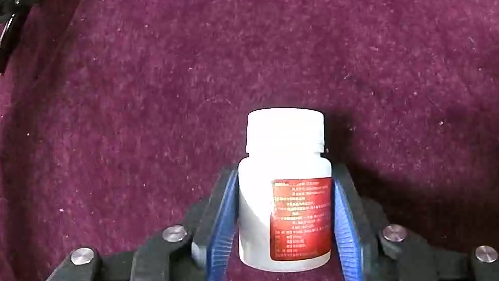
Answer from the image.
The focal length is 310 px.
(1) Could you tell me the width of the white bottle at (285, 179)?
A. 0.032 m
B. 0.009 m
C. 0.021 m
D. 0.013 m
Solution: A
